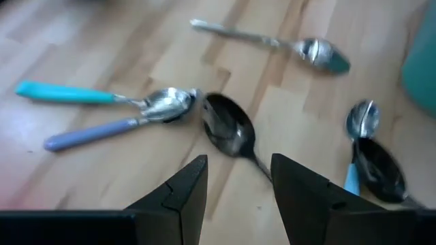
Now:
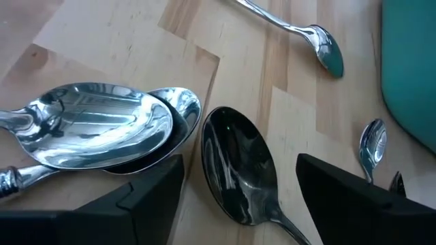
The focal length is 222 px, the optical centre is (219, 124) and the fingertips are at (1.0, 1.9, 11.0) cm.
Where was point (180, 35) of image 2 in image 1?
[210, 63]
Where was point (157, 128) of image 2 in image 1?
[184, 104]
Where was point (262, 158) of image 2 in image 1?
[240, 120]
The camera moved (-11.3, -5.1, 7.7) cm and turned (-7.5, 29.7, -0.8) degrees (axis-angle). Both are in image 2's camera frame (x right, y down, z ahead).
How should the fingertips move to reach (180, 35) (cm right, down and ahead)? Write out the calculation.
Match in image 1: (210, 63)
Lens distortion: small
Corrected for the turn = (210, 63) rotated by (7.5, -29.7, 0.8) degrees = (77, 14)
Parallax in x = 77 - 180 = -103 px
Pixels from centre = 77 - 219 = -142 px
Depth = (focal length * move right - pixels from centre * move ahead) / parallax = (222 * (-11.3) - (-142) * 7.7) / (-103) = (-2508.6 - (-1093.4)) / (-103) = -1415.2 / (-103) = 13.7 cm
Right of the camera = (x - centre x) * depth / focal length = (180 - 219) * 13.7 / 222 = -2.4 cm
Down from the camera = (y - centre y) * depth / focal length = (35 - 124) * 13.7 / 222 = -5.5 cm
From the fingertips = (right, down, depth) - fingertips = (-2.4, -5.5, 13.7) - (1.0, 1.9, 11.0) = (-3.4, -7.4, 2.7) cm
Between the fingers? no
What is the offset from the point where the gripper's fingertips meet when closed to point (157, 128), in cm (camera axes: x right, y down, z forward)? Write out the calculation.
Match in image 1: (184, 104)
Lens distortion: small
Corrected for the turn = (184, 104) rotated by (7.5, -29.7, 0.8) degrees = (39, 62)
Parallax in x = 39 - 157 = -118 px
Pixels from centre = 39 - 219 = -180 px
Depth = (focal length * move right - pixels from centre * move ahead) / parallax = (222 * (-11.3) - (-180) * 7.7) / (-118) = (-2508.6 - (-1386)) / (-118) = -1122.6 / (-118) = 9.5 cm
Right of the camera = (x - centre x) * depth / focal length = (157 - 219) * 9.5 / 222 = -2.7 cm
Down from the camera = (y - centre y) * depth / focal length = (128 - 124) * 9.5 / 222 = 0.2 cm
From the fingertips = (right, down, depth) - fingertips = (-2.7, 0.2, 9.5) - (1.0, 1.9, 11.0) = (-3.7, -1.7, -1.5) cm
Between the fingers? no
